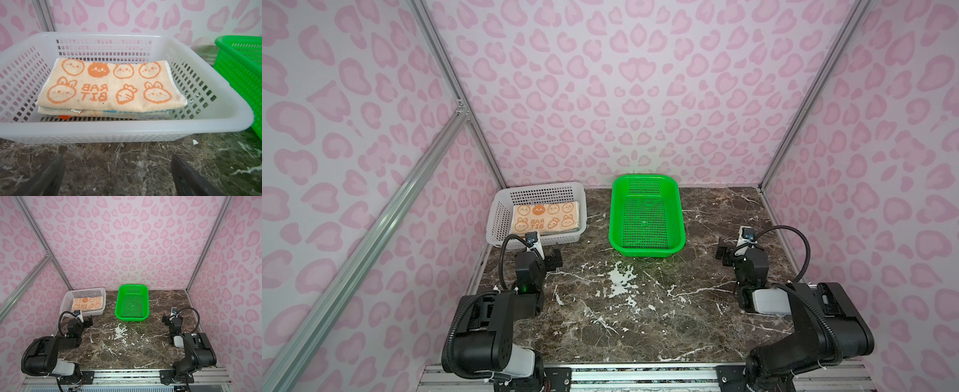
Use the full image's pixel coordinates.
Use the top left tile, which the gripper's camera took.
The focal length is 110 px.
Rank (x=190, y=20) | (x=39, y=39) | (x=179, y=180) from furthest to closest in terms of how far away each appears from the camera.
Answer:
(x=190, y=20) → (x=39, y=39) → (x=179, y=180)

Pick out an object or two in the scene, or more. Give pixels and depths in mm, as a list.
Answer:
- white basket [108, 130]: 95 mm
- towels [108, 84]: 223 mm

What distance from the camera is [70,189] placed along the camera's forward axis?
0.145m

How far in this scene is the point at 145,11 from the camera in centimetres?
35.7

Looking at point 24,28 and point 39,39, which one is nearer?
point 39,39

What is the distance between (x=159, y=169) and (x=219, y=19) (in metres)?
0.455

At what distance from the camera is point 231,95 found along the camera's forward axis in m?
0.150

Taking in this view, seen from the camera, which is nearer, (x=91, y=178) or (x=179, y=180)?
(x=179, y=180)

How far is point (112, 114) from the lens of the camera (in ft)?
0.655

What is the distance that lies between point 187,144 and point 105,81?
0.194 meters

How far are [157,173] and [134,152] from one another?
43 mm

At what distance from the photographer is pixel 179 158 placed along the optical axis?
9.0 centimetres

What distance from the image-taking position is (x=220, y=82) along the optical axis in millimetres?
166

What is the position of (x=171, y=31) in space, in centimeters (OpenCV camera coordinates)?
(13.6, -21.3, 39.8)

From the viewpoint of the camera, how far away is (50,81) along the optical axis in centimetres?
19.4

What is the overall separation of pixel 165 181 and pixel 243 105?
13.4cm

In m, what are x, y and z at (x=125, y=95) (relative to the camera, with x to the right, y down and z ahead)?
(-0.012, -0.003, 0.209)

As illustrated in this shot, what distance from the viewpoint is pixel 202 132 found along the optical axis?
0.111 metres
